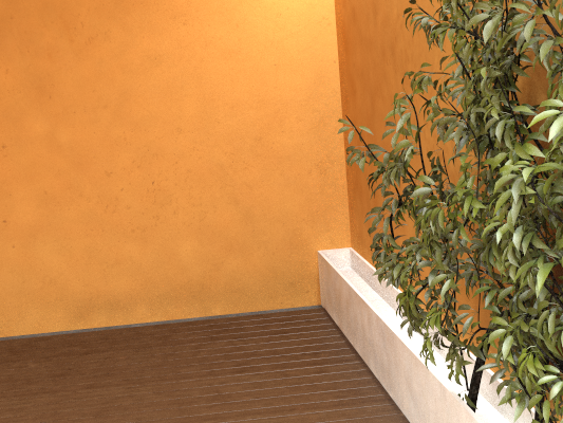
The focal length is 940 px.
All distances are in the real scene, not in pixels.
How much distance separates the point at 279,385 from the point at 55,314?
6.87ft

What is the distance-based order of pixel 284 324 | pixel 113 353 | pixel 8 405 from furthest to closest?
1. pixel 284 324
2. pixel 113 353
3. pixel 8 405

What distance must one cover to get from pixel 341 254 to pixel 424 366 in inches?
101

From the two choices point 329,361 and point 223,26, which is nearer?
point 329,361

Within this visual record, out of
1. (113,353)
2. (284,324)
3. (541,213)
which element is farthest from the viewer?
(284,324)

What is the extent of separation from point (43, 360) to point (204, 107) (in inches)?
79.9

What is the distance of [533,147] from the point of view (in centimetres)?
250

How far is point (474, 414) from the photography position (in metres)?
3.75

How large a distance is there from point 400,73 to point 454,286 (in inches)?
92.0

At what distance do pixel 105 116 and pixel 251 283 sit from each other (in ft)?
5.24

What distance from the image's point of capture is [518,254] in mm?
2841

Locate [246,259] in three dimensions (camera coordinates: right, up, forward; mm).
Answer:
(-254, -343, 6788)

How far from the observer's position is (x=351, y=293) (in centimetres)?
580

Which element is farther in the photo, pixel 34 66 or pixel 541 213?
pixel 34 66

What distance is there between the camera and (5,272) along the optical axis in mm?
6548

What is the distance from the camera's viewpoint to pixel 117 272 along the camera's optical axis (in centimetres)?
667

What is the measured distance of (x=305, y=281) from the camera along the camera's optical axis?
22.6 ft

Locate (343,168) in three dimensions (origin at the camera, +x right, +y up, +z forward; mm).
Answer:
(447, 311, 6790)

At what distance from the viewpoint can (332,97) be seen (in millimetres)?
6695

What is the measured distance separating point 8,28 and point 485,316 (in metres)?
3.86

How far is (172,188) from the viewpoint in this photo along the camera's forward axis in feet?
21.7

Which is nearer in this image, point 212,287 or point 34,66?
point 34,66

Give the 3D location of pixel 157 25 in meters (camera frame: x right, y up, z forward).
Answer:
(-0.86, 1.29, 6.44)
